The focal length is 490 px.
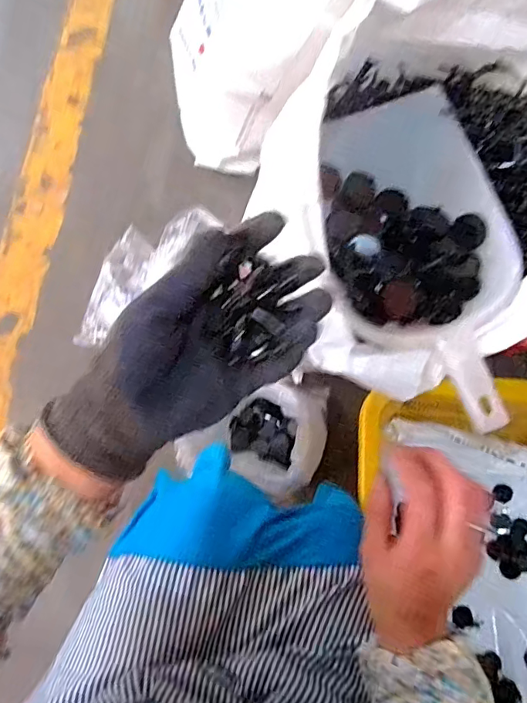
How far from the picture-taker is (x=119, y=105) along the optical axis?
117.9cm

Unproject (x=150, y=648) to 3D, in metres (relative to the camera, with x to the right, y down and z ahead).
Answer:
(-0.107, 0.282, 0.465)

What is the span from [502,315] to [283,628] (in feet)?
1.185

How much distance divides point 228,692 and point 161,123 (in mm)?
1167

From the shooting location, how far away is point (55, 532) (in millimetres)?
293

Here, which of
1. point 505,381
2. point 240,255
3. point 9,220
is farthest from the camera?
point 9,220

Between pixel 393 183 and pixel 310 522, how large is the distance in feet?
1.197

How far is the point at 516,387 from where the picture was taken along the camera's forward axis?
0.758m

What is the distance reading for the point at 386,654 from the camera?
358mm

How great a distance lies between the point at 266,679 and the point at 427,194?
49.5cm

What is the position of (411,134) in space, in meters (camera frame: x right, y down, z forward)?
(0.151, -0.222, 0.509)

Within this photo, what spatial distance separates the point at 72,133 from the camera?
1.224 meters

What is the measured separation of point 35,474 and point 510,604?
0.948 meters

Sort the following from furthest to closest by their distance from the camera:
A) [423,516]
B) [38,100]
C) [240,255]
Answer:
[38,100]
[423,516]
[240,255]

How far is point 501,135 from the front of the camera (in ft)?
1.633

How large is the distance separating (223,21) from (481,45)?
60.2cm

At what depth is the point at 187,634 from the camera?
1.574 ft

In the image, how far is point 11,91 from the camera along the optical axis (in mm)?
1192

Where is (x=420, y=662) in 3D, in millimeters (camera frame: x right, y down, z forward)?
(109, 217, 349)

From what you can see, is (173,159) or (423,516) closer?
(423,516)

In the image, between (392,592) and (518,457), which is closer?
(392,592)

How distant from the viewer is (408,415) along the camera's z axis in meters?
0.812

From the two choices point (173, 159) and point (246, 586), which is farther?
point (173, 159)
